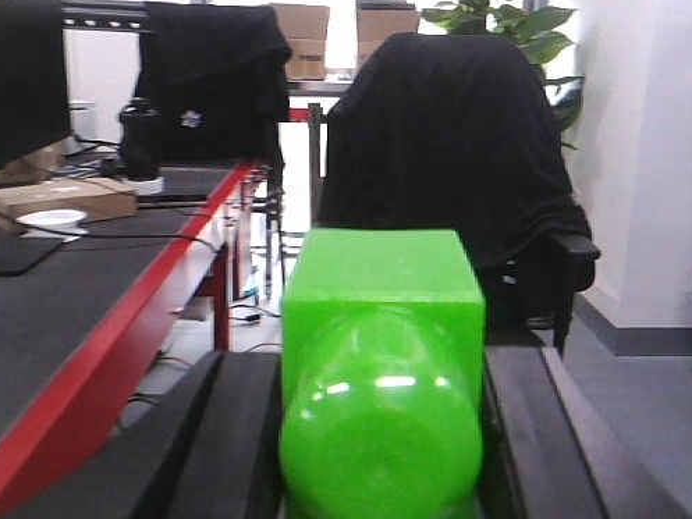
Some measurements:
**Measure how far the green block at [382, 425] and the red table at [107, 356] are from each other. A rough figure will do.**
~0.8 m

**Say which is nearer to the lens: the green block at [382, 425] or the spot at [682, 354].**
The green block at [382, 425]

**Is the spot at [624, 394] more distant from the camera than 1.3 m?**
Yes

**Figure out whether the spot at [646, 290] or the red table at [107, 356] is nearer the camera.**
The red table at [107, 356]

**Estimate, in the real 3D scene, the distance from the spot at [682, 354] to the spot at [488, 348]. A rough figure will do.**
~2.7 m

